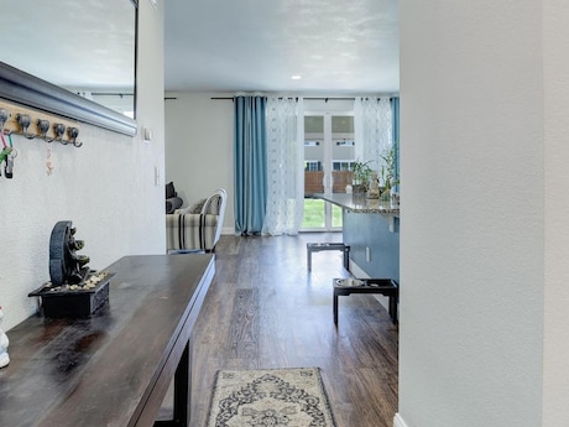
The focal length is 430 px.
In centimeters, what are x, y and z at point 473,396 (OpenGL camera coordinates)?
(50, -48, -113)

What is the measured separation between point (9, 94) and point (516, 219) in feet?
4.00

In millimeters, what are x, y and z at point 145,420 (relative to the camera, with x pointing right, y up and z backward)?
(-249, -372, -820)

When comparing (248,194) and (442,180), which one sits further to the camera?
(248,194)

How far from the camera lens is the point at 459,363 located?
121 centimetres

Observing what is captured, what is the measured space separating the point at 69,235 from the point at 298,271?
3.70m

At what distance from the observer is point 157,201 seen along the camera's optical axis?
2.79m

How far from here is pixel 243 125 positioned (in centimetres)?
751

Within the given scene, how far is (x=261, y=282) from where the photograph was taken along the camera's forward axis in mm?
4400

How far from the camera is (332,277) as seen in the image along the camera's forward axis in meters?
4.52

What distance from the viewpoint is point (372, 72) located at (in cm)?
603

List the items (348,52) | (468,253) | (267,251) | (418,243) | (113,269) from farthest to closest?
(267,251)
(348,52)
(113,269)
(418,243)
(468,253)

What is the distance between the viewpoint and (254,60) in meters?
5.47

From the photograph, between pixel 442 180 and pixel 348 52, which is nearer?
pixel 442 180

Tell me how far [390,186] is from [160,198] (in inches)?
101

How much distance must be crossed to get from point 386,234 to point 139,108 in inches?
82.0

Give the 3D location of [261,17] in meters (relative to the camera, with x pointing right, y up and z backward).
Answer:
(-0.21, 1.84, -4.01)

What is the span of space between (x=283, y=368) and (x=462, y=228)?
1.58 meters

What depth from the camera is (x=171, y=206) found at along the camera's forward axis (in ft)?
21.9

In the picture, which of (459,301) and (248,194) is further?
(248,194)

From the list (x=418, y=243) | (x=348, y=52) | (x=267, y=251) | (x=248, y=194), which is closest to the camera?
(x=418, y=243)

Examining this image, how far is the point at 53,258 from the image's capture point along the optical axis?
1.24m

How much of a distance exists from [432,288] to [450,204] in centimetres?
31
